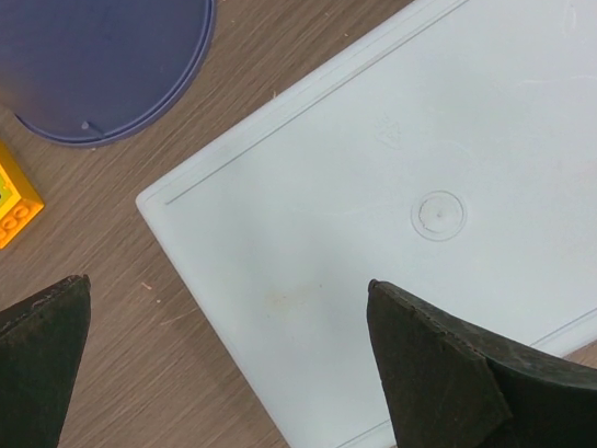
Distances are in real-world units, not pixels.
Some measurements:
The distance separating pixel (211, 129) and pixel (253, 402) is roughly 22.8 centimetres.
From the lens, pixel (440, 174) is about 28.0 centimetres away.
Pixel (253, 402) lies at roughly 35.5 centimetres from the camera.
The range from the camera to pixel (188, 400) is 36.4 centimetres.
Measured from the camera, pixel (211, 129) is 40.8 centimetres away.
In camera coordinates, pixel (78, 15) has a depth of 30.4 centimetres.
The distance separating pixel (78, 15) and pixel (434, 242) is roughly 27.1 centimetres.
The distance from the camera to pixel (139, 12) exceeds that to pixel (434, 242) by 6.7 centimetres.
